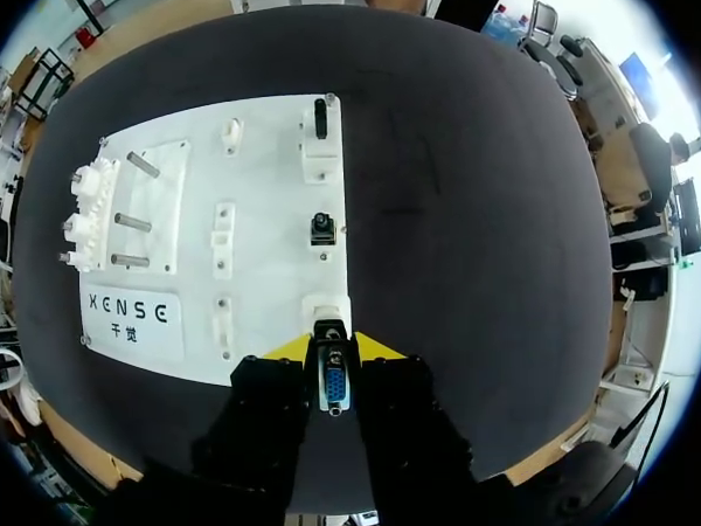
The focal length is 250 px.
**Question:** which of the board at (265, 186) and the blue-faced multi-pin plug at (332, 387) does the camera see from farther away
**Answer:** The board.

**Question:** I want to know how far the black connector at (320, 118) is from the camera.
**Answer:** 14.2cm.

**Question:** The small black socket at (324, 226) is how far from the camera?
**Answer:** 15.9cm.

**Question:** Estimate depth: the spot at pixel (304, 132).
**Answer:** 16.4cm.

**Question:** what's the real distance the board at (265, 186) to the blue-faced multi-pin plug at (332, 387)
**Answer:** 15.1cm.

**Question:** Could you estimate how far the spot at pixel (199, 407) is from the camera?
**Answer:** 16.6cm.

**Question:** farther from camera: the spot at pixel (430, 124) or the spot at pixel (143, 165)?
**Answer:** The spot at pixel (430, 124).

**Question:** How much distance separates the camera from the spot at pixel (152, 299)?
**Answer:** 15.9cm.

